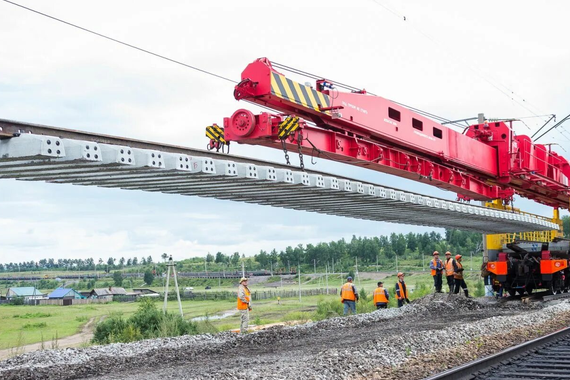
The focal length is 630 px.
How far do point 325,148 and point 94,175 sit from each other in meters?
4.46

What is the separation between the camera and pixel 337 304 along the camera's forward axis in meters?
26.2

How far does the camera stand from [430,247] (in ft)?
204

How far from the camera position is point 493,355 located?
8399mm

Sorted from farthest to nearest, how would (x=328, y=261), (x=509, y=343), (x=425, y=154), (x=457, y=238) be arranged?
(x=457, y=238) > (x=328, y=261) > (x=425, y=154) > (x=509, y=343)

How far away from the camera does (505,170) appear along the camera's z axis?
55.5ft

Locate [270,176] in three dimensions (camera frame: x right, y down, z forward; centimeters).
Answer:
(-23, -20, 1027)

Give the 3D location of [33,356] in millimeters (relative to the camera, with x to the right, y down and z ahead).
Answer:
(-4427, 2939, 11177)

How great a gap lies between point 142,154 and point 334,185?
13.7ft

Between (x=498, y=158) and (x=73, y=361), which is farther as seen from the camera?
(x=498, y=158)

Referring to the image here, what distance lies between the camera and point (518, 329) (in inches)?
507

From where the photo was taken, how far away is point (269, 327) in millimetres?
16414

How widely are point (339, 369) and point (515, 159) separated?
1072cm

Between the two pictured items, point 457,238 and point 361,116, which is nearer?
point 361,116

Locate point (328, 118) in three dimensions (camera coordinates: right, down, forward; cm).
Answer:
(80, -128, 1161)

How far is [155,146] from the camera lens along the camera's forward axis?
9050 millimetres

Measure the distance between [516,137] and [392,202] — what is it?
545 centimetres

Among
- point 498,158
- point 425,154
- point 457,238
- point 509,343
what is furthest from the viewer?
point 457,238

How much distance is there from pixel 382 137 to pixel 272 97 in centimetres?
299

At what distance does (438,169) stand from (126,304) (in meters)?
15.0

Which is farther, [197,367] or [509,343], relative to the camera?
[509,343]

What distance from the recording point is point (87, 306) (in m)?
30.2

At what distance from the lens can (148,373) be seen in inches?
349
